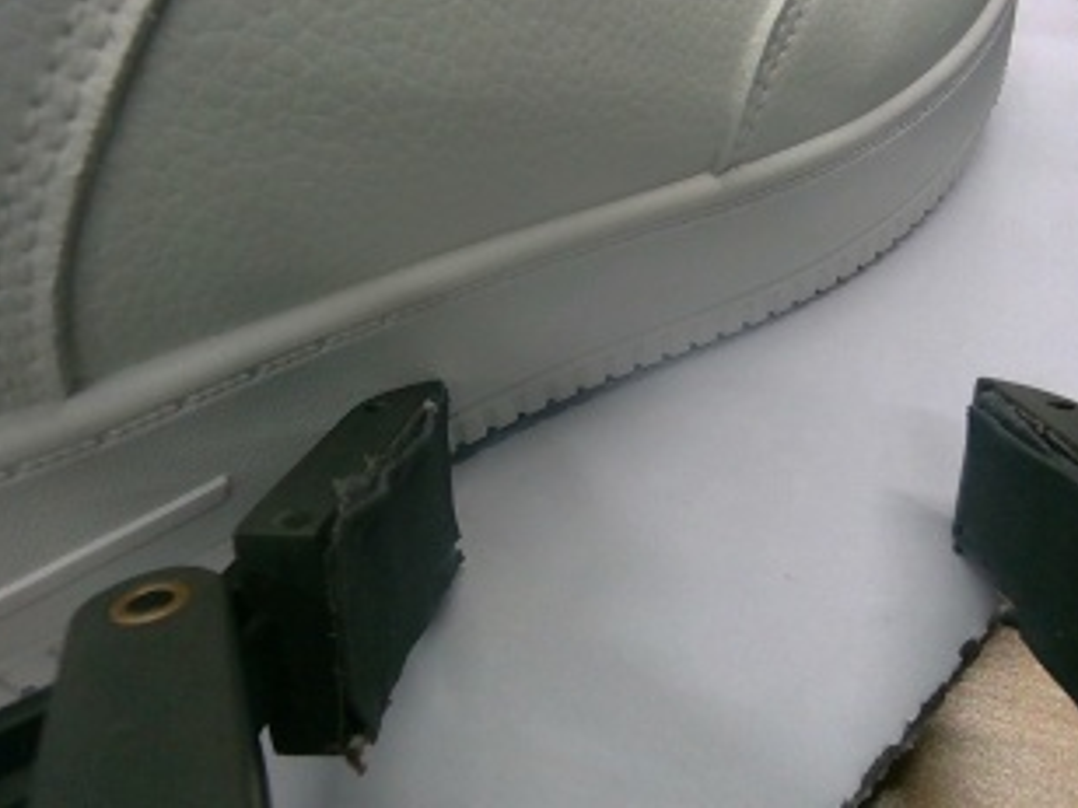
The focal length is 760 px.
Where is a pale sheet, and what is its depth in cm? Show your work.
Pixel: (810, 494)
Edges: (652, 371), (932, 689)
Size in pixels = sqrt((932 - 652)^2 + (689 - 371)^2) = 424 px
True size ≈ 6.2 cm
Depth = focal length * true size / size in pixels = 760 * 6.2 / 424 = 11.1 cm
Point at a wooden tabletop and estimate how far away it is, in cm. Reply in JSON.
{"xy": [1023, 743], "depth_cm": 10.0}
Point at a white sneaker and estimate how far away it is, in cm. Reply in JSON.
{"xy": [390, 162], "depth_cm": 8.0}
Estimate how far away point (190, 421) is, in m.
0.08
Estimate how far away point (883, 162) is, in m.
0.13
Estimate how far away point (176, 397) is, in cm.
8.0
